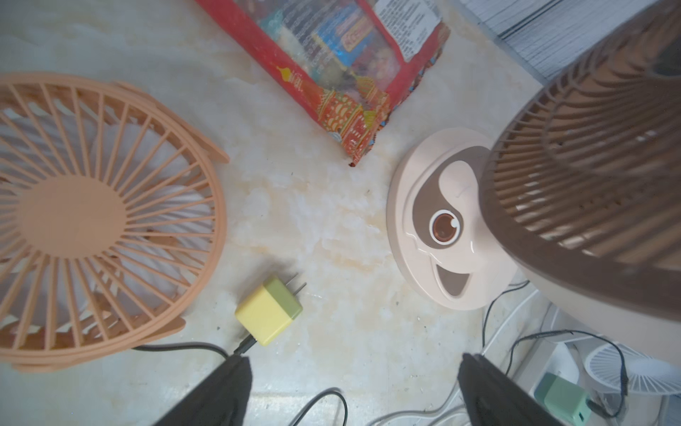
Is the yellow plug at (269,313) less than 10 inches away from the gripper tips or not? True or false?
True

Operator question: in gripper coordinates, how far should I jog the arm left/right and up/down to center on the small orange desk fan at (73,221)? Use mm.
161 millimetres to the left, then 22 millimetres up

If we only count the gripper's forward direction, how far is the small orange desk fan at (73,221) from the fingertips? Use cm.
About 6.4 centimetres

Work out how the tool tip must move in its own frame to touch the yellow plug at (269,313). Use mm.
62 millimetres to the left, then 70 millimetres down, then 81 millimetres forward

